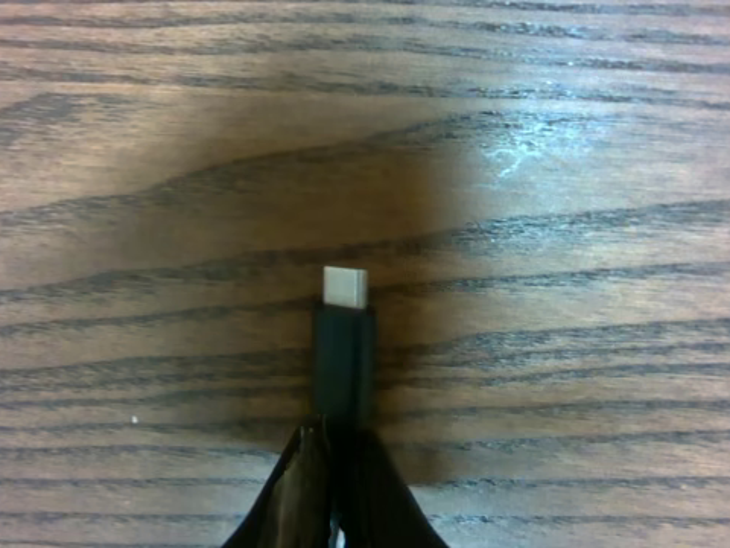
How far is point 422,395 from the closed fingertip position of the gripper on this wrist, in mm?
18

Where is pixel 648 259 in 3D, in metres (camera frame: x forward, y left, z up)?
(0.089, -0.050, 0.003)

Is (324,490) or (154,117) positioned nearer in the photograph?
(324,490)

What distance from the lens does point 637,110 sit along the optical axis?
8.5 cm

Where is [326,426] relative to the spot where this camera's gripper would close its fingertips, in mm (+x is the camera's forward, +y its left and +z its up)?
(-3, 4, 6)

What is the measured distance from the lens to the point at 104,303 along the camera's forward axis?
0.097 m

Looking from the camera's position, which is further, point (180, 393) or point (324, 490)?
point (180, 393)

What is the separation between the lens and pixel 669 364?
0.301ft

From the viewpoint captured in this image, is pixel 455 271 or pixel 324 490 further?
pixel 455 271

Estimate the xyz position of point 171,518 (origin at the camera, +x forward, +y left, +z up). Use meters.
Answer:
(0.104, 0.042, -0.052)

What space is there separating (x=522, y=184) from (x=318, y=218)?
3.7 centimetres

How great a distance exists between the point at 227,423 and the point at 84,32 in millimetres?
80

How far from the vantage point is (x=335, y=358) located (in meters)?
0.091

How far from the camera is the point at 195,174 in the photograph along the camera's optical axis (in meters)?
0.092

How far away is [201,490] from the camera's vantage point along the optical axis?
0.336ft

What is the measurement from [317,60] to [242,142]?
0.065 feet

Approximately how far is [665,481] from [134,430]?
0.106 metres

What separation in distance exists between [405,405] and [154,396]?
0.051 m

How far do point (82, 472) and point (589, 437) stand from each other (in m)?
0.104

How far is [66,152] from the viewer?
0.093m

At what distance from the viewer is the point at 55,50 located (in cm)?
9.0

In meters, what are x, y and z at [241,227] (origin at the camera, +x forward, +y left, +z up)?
(0.093, 0.024, 0.009)

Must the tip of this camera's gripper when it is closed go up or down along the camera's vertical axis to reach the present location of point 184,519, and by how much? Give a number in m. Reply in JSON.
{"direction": "down", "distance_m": 0.018}

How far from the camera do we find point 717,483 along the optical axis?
0.310 feet

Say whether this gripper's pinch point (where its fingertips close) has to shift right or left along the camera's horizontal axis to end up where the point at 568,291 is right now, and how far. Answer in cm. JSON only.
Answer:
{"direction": "right", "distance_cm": 4.0}
